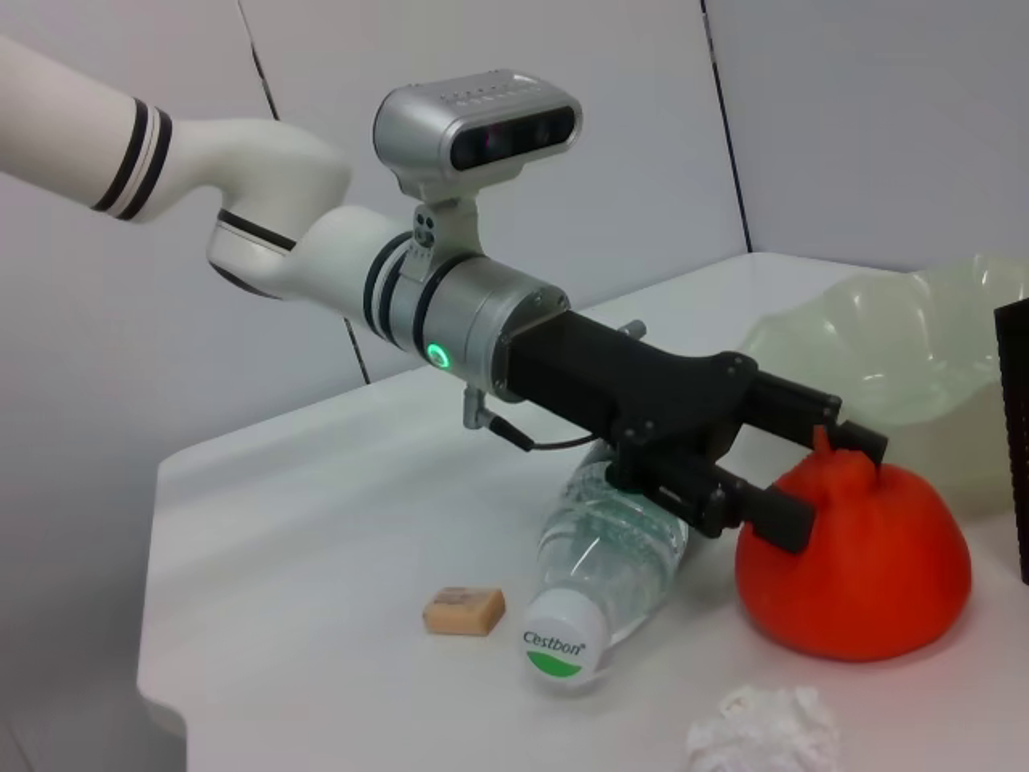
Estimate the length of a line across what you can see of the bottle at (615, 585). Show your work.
Physical size ≈ 5.4 cm
Edges: (540, 543), (656, 608)
Size in the image = √((656 - 540)² + (608 - 543)²) = 133 px
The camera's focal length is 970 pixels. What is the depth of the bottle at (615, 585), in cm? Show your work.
Distance from the camera = focal length × physical size / size in the image = 970 × 5.4 / 133 = 39.4 cm
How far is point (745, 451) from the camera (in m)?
0.547
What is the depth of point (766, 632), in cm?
38.4
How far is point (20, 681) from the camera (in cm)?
88.5
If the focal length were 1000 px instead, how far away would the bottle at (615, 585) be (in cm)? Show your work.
Distance from the camera = focal length × physical size / size in the image = 1000 × 5.4 / 133 = 40.6 cm
